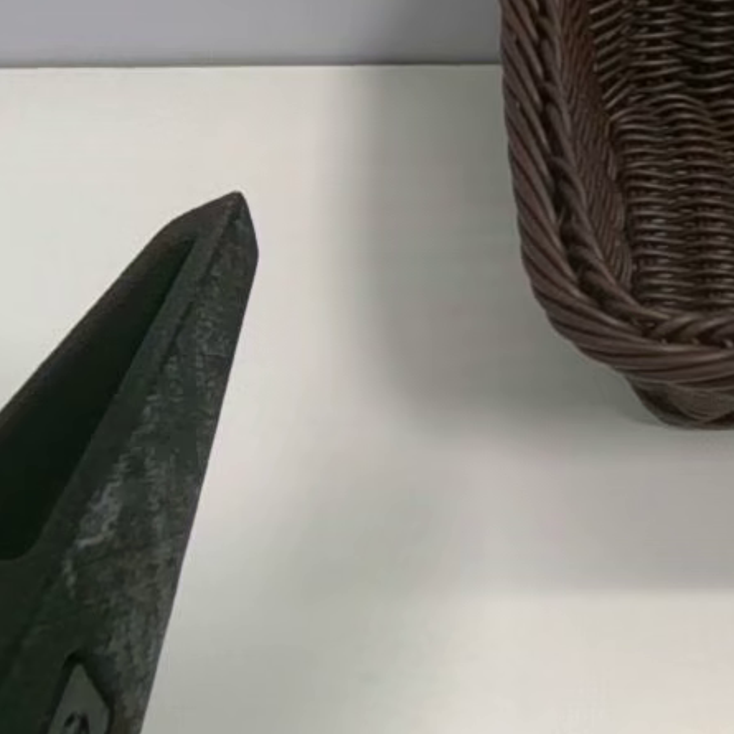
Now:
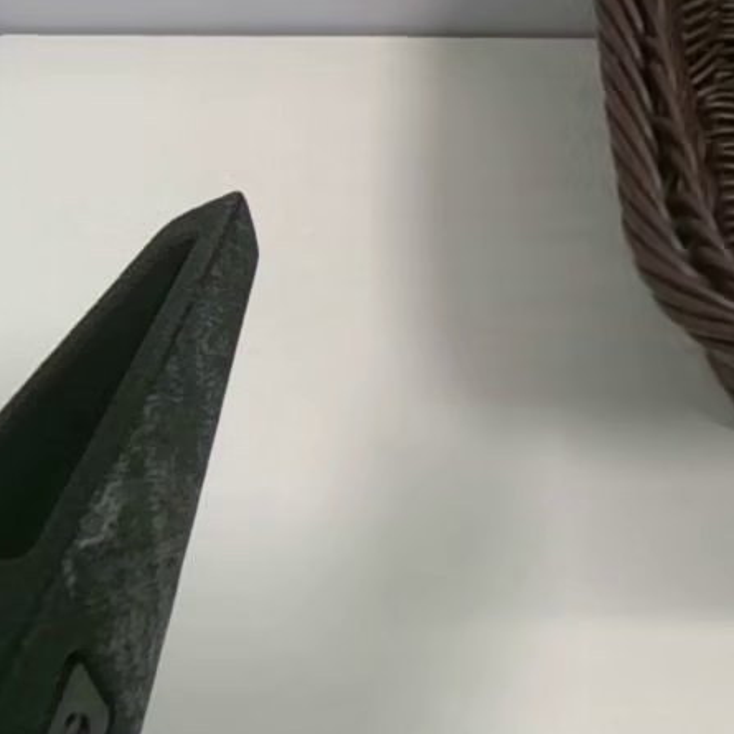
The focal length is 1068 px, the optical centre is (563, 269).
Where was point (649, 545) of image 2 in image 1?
[564, 528]
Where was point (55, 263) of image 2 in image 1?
[21, 284]
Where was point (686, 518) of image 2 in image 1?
[598, 504]
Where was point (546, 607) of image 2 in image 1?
[472, 586]
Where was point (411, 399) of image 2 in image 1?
[351, 403]
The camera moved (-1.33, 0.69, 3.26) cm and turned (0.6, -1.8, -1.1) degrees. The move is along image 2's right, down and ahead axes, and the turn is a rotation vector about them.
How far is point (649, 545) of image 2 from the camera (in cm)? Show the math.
Match in image 1: (564, 528)
Lens distortion: small
Without the rotation = (564, 528) rotated by (-0.6, 1.8, 1.1) degrees = (593, 540)
Parallax in x = 593 - 649 = -56 px
Pixels from centre = 593 - 563 = 30 px
Depth = (focal length · move right - pixels from centre · move ahead) / parallax = (1068 · (-1.33) - 30 · 3.26) / (-56) = (-1420.44 - 97.8) / (-56) = -1518.24 / (-56) = 27.1 cm
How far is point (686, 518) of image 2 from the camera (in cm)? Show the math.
Match in image 1: (598, 504)
Lens distortion: small
Without the rotation = (598, 504) rotated by (-0.6, 1.8, 1.1) degrees = (627, 517)
Parallax in x = 627 - 686 = -59 px
Pixels from centre = 627 - 563 = 64 px
Depth = (focal length · move right - pixels from centre · move ahead) / parallax = (1068 · (-1.33) - 64 · 3.26) / (-59) = (-1420.44 - 208.64) / (-59) = -1629.08 / (-59) = 27.6 cm
